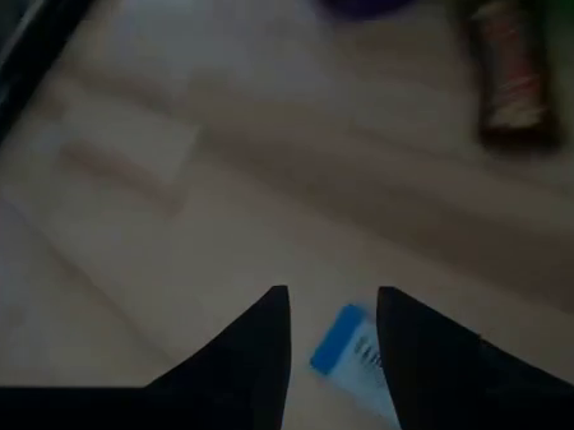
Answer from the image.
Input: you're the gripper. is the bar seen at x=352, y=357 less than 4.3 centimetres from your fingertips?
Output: no
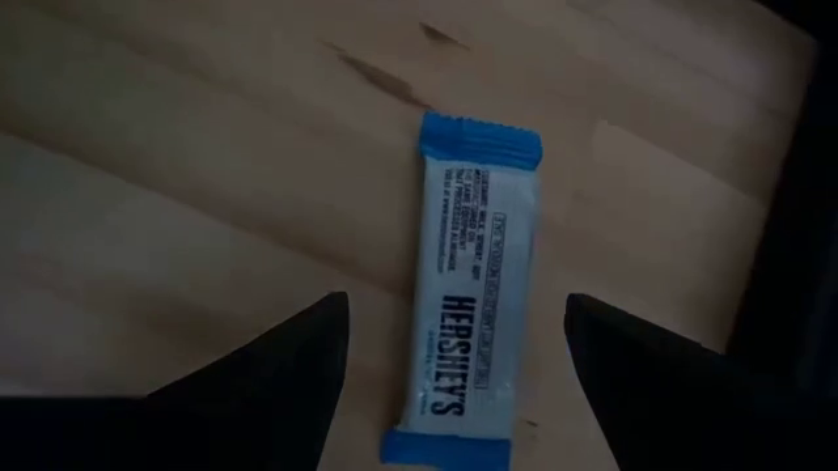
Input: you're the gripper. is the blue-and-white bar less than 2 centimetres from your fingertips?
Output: yes
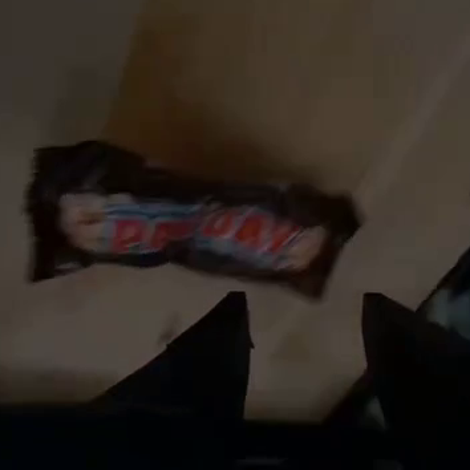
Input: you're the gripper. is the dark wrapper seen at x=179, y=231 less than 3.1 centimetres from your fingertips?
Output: no
